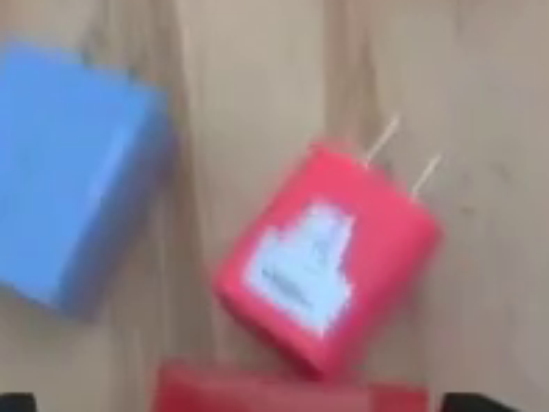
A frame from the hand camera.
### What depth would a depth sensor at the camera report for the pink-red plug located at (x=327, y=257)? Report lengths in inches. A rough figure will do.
7

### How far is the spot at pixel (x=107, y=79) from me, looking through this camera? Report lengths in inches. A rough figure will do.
8

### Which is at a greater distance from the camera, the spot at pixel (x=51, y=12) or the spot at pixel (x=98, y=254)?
spot at pixel (x=51, y=12)

